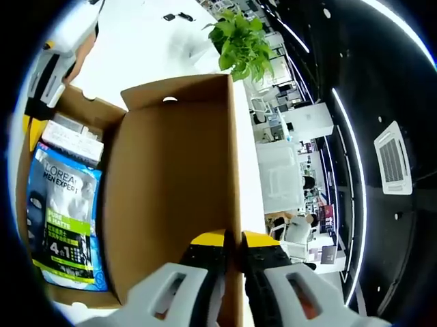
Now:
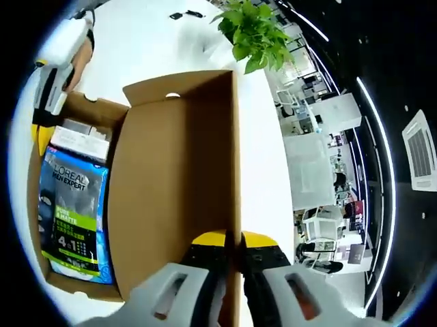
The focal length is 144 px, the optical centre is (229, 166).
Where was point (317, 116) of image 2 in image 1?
[288, 124]
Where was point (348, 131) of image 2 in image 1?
[319, 139]
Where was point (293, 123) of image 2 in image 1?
[265, 130]
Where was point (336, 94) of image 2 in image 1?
[310, 103]
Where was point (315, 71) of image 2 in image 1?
[291, 79]
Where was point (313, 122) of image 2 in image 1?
[284, 129]
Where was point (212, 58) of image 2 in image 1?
[196, 64]
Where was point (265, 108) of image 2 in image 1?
[240, 116]
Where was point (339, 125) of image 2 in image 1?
[310, 133]
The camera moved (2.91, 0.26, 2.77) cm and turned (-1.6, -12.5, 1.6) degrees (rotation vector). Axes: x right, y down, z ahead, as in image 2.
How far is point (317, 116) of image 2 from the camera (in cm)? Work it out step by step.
In image 1: (288, 124)
Lens distortion: too large to triangulate
Estimated depth: about 423.7 cm
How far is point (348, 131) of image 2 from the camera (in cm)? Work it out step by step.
In image 1: (319, 139)
Lens distortion: too large to triangulate
Estimated depth: about 365.0 cm
